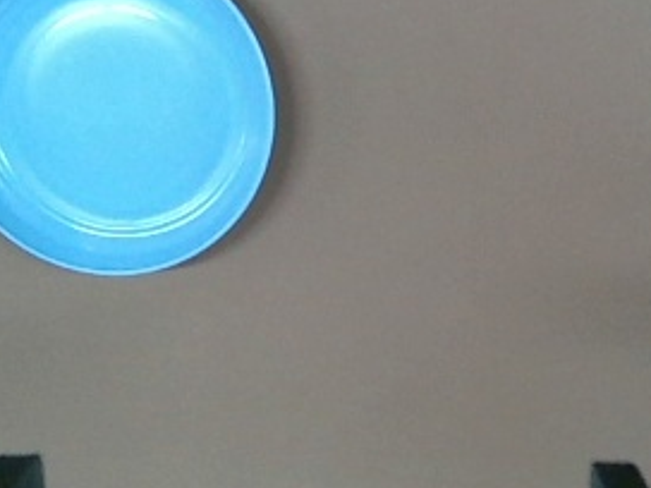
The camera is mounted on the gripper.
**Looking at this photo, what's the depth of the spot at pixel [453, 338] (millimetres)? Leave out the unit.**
590

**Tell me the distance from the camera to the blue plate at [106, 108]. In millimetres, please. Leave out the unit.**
562

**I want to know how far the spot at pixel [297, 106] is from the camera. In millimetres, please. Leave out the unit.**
556

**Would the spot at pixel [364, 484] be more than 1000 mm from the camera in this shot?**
nope

